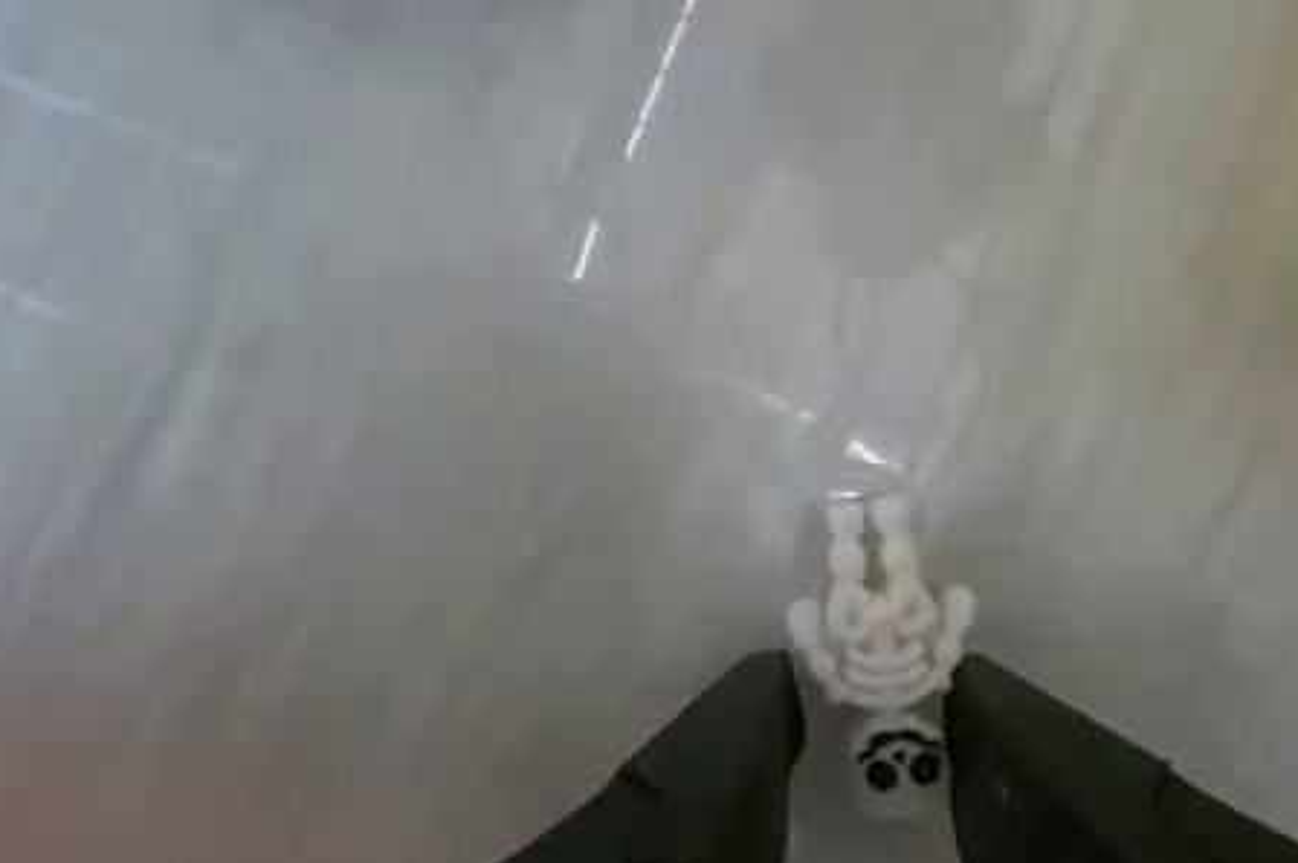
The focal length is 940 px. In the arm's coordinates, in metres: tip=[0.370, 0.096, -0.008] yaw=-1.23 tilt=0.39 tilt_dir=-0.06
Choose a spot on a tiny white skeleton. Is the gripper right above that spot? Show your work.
Tiny white skeleton: at (879, 629)
Spot straight below the gripper: (865, 694)
Offset right in the image ~ -0.002 m
Offset up in the image ~ 0.009 m
Image right, in the arm's axes = (cos(yaw), sin(yaw)) = (cos(-1.23), sin(-1.23)) = (0.334, -0.942)
Image up, in the arm's axes = (-sin(yaw), cos(yaw)) = (0.942, 0.334)
Move = offset right * image right + offset up * image up = -0.002 * (0.334, -0.942) + 0.009 * (0.942, 0.334) = (0.008, 0.005) m
New position = tip + move = (0.370, 0.096) + (0.008, 0.005) = (0.378, 0.101) m
Distance to move = sqrt(0.008**2 + 0.005**2) = 0.009 m
Lined up (within 0.02 m)? 0.009 < 0.02, so yes
